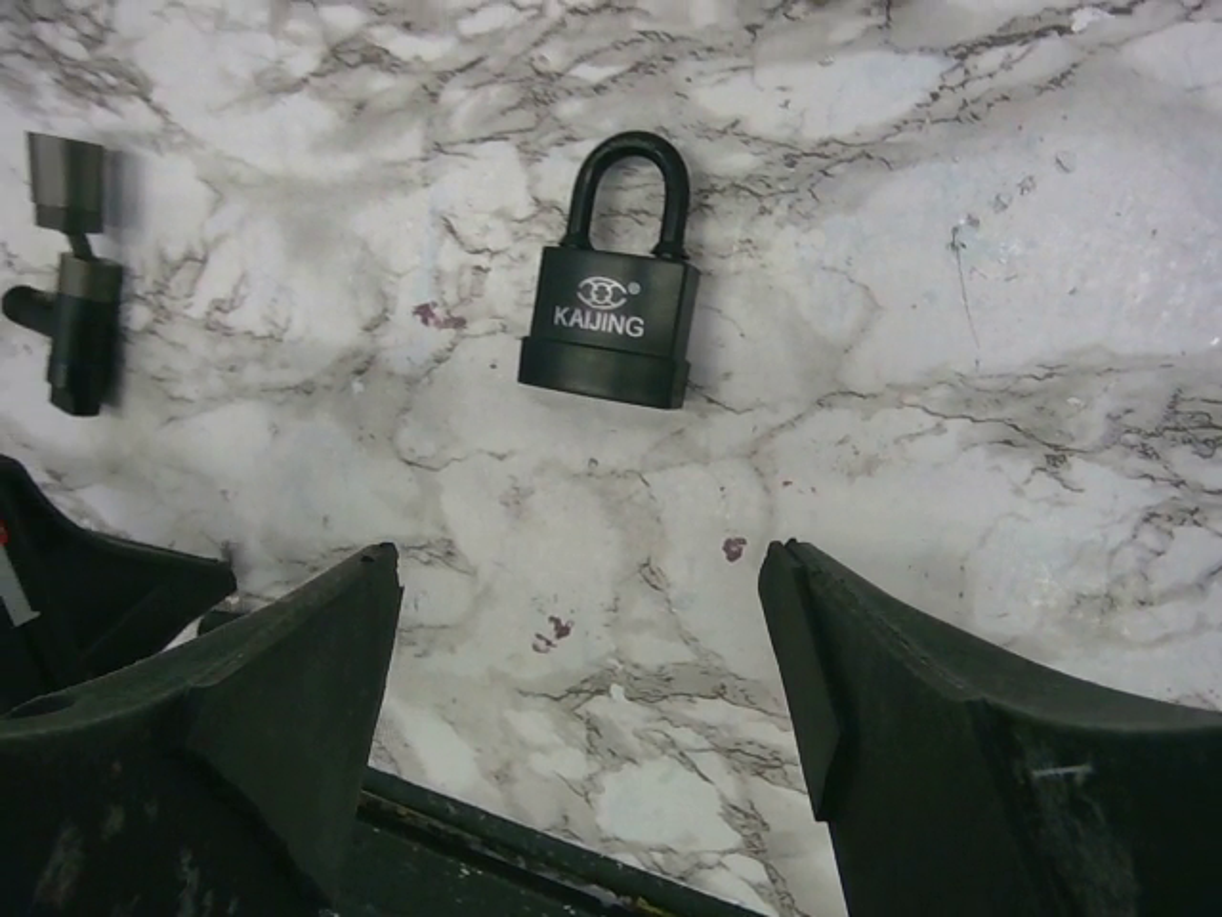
<question>The black padlock at pixel (613, 314): how wide? [meters] Roughly is fine. Reply in plain English.</question>
<answer>0.05 m, roughly.</answer>
<question>Figure out the length of the black padlock at pixel (613, 314). [meters] Roughly is fine. Reply in plain English.</question>
<answer>It measures roughly 0.09 m.</answer>
